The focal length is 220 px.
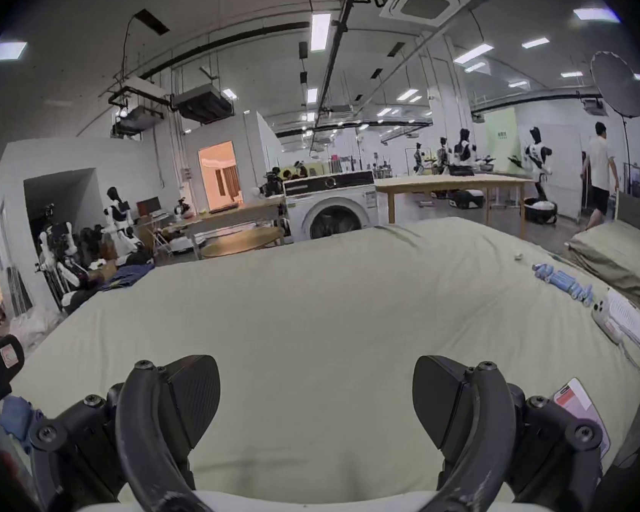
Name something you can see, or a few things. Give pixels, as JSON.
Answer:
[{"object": "blue plastic bottle", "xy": [562, 283]}, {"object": "phone", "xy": [583, 409]}]

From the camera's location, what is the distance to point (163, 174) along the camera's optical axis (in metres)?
4.657

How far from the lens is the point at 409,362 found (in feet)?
0.953

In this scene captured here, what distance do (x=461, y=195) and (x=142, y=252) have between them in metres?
5.679

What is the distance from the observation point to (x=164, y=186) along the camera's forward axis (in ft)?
15.626

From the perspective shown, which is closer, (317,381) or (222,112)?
(317,381)

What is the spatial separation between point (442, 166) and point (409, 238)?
5.066 m

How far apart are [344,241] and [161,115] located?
6463mm

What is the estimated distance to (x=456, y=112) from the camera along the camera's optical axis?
4.552 m

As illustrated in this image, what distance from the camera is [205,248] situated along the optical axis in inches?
68.72

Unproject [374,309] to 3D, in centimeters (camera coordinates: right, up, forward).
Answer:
(11.4, -11.1, 43.1)

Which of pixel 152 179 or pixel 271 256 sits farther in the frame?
pixel 152 179

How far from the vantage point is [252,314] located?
0.476 m

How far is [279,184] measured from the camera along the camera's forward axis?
104.12 inches

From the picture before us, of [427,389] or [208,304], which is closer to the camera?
[427,389]

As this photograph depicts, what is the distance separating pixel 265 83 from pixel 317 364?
940.4 cm

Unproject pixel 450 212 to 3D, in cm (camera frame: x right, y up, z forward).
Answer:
(238.0, 80.0, 344.9)

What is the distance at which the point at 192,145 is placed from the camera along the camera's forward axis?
202.01 inches
